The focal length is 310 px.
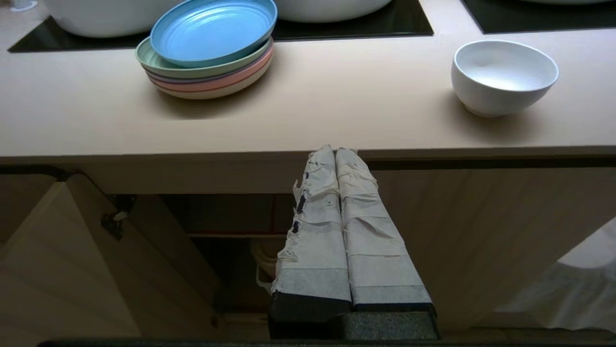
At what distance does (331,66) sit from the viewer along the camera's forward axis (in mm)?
508

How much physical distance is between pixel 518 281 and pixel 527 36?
509mm

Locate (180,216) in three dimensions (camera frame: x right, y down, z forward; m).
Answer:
(-0.332, 0.099, 0.819)

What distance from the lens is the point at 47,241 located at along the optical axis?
42.3 cm

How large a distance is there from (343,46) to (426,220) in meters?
0.330

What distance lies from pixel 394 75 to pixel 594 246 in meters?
0.677

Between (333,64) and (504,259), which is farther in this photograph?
(504,259)

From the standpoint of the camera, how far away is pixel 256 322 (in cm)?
109.0

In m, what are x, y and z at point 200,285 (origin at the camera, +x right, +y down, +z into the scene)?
(-0.305, 0.305, 0.894)

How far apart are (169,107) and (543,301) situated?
97.0 cm

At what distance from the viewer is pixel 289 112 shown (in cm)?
44.0

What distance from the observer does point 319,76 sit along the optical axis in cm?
49.2

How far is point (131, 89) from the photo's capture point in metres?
0.499

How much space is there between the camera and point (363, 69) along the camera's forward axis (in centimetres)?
50.0

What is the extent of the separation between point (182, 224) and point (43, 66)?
43.5 centimetres

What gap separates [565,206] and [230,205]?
2.325 ft

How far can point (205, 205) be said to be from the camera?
846mm

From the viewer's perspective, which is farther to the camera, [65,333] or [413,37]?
[413,37]

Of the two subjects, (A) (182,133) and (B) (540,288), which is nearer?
(A) (182,133)

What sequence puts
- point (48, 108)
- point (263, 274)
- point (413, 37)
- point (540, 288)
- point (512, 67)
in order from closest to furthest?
1. point (512, 67)
2. point (48, 108)
3. point (413, 37)
4. point (540, 288)
5. point (263, 274)

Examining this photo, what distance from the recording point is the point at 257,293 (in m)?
1.101

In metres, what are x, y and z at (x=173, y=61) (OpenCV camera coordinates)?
(-0.186, -0.162, 0.434)

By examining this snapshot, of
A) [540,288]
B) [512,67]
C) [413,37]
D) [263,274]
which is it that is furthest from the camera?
[263,274]
